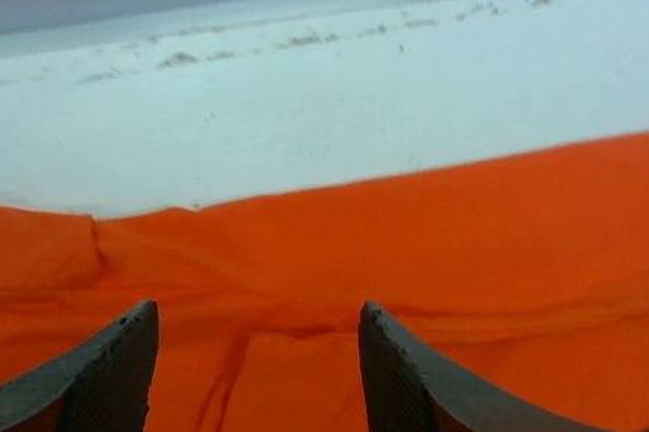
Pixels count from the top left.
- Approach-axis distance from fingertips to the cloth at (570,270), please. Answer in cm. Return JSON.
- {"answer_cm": 12.1}
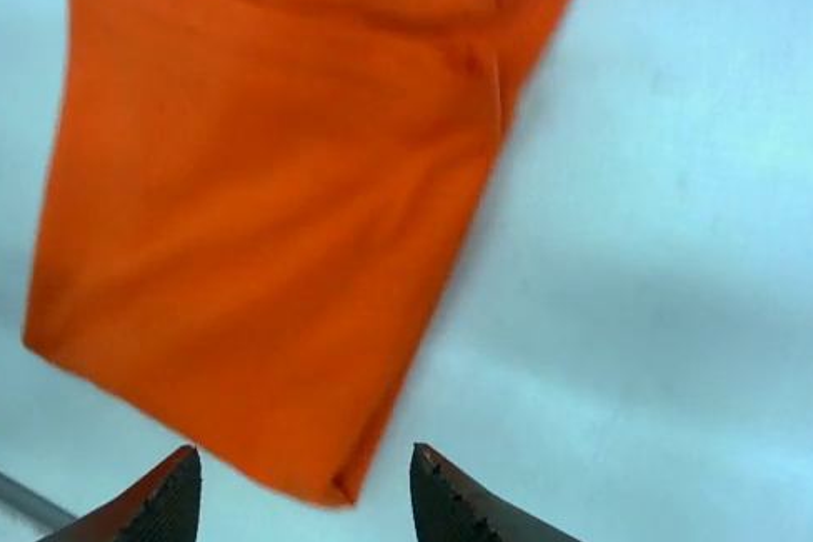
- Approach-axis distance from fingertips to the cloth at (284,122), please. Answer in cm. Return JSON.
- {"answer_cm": 15.3}
